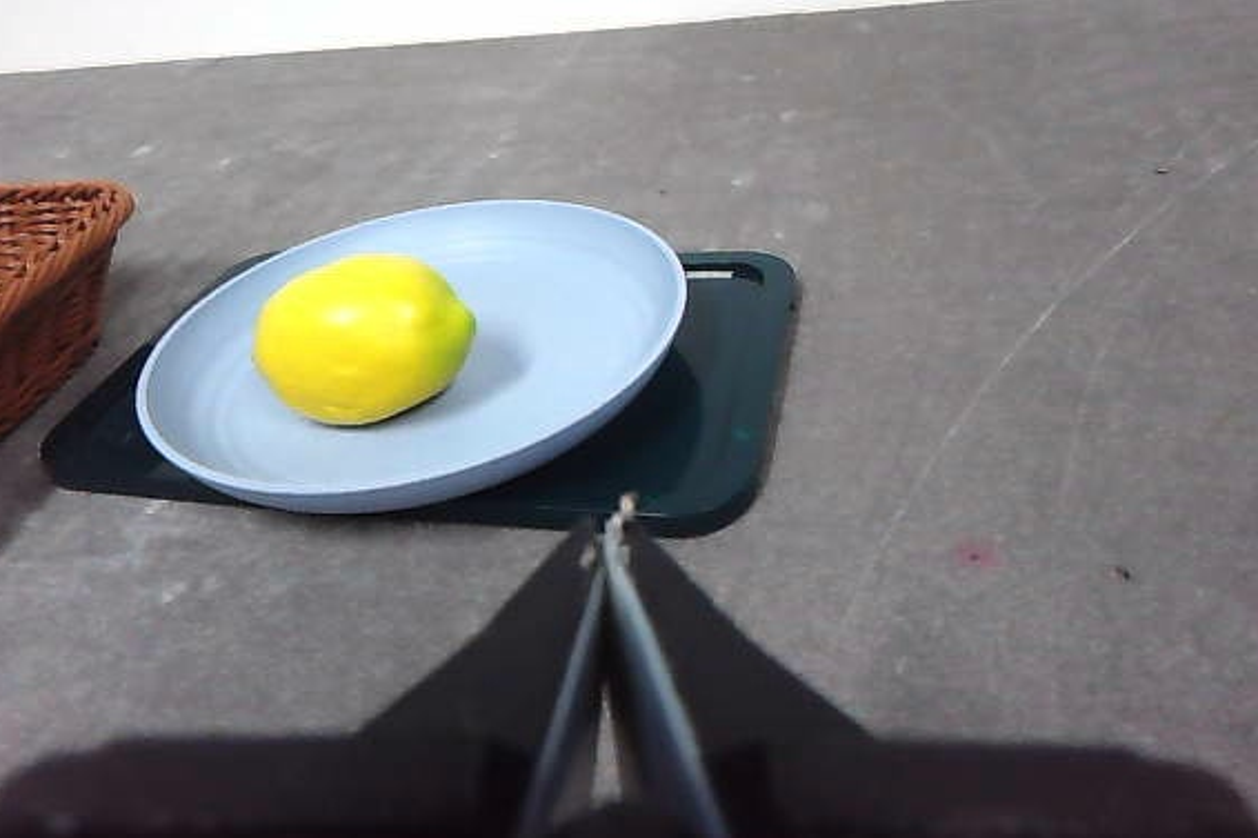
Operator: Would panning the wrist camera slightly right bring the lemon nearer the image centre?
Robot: No
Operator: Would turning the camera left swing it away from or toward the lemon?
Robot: Toward
